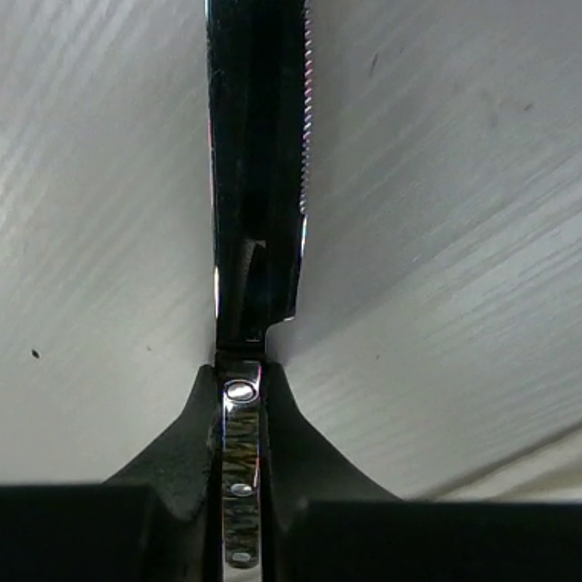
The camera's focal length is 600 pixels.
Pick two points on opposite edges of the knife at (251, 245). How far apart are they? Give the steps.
Actual size ≈ 1.7 cm
Opposite edges: (215, 246), (303, 244)
Size in pixels = sqrt((303 - 215)^2 + (246 - 244)^2) = 88 px
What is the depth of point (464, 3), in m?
0.09
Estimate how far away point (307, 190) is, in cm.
11.2
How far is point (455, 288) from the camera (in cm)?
12.5
